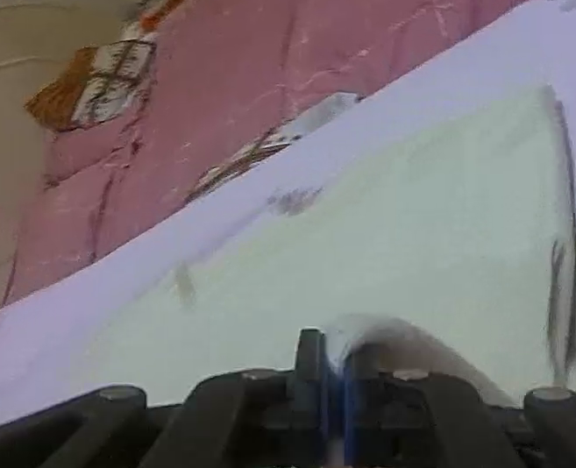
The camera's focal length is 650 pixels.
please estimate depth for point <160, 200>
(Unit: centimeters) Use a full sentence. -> The depth of point <160, 200> is 134.1 centimeters.
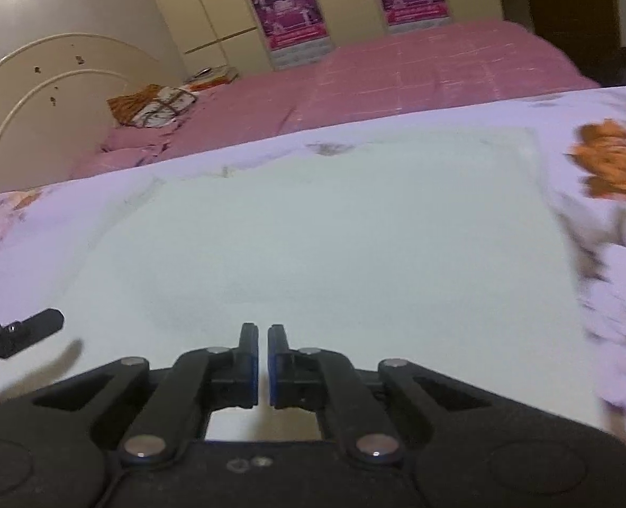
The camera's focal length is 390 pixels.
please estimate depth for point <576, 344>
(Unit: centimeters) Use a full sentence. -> The depth of point <576, 344> is 14.6 centimeters.
